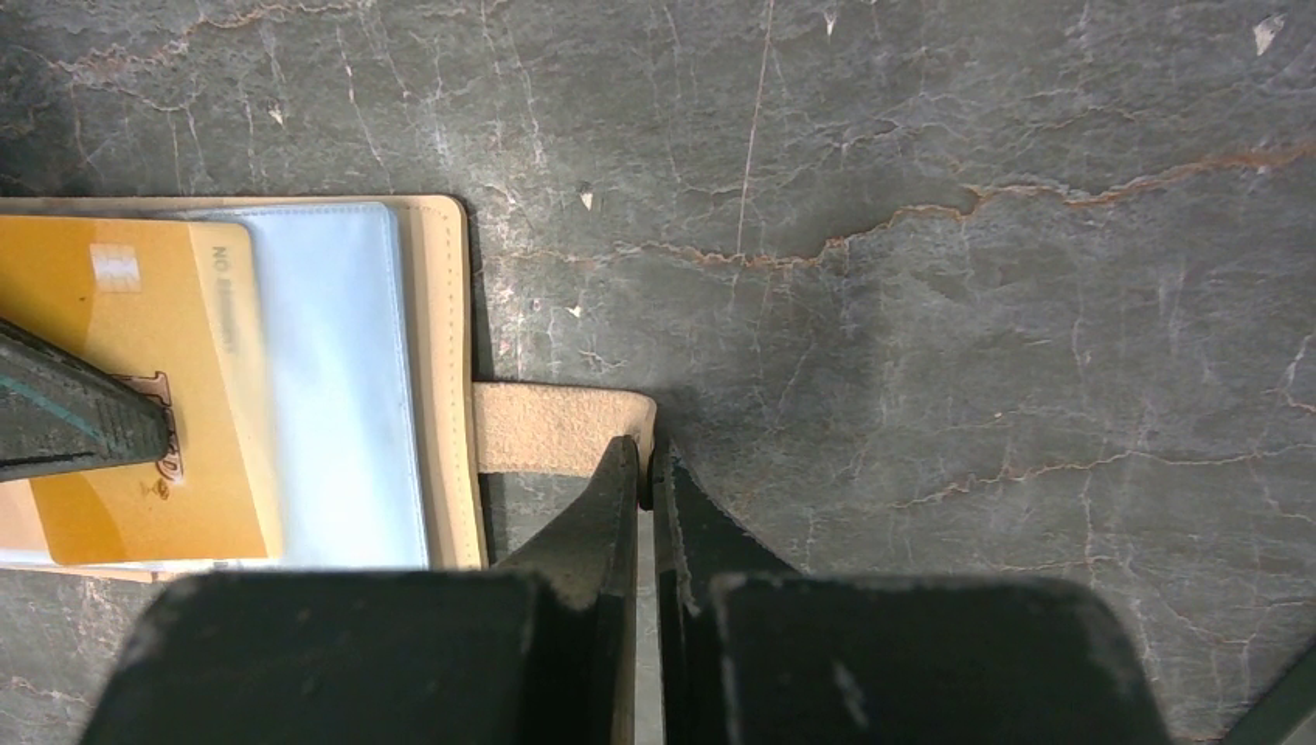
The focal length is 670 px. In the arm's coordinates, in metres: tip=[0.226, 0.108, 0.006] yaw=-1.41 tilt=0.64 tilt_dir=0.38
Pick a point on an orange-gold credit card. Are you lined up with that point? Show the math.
Orange-gold credit card: at (129, 291)
Where the gripper would land if lowered vertically: (650, 443)
Error right in the picture: about -0.117 m
Error up in the picture: about 0.034 m
Picture right, in the arm's axes = (cos(yaw), sin(yaw)) = (cos(-1.41), sin(-1.41)) = (0.160, -0.987)
Picture up, in the arm's axes = (-sin(yaw), cos(yaw)) = (0.987, 0.160)
Move = error right * picture right + error up * picture up = -0.117 * (0.160, -0.987) + 0.034 * (0.987, 0.160) = (0.015, 0.121) m
Target = tip + move = (0.226, 0.108) + (0.015, 0.121) = (0.241, 0.229) m
Distance to move = sqrt(0.015^2 + 0.121^2) = 0.122 m
Lined up (within 0.02 m)? 0.122 >= 0.02, so no
